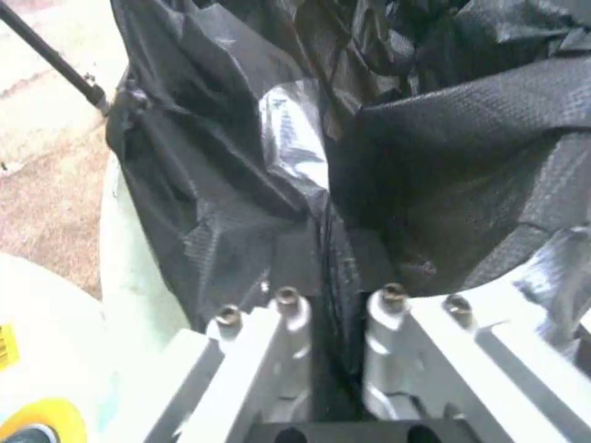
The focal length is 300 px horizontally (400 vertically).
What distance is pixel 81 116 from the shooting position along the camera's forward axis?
753 mm

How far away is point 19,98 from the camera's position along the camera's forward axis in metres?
0.778

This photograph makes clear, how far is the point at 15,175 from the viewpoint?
2.176 ft

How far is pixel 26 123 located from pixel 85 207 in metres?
0.299

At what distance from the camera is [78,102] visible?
77.7 cm

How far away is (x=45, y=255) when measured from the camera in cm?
57.5

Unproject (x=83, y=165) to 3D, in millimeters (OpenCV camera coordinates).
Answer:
(-489, -95, 681)

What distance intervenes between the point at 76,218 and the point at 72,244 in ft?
0.166

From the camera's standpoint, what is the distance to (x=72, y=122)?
74.5 centimetres

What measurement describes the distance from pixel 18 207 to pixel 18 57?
1.507 feet

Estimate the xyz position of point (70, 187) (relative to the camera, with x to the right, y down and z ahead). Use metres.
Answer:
(-0.496, -0.054, 0.651)

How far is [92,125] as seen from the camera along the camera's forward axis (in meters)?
0.740

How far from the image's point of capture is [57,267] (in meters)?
0.563

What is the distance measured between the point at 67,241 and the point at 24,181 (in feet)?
0.608

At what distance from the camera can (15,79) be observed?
814mm

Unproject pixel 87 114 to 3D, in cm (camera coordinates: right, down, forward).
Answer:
(-53.5, -20.4, 75.8)
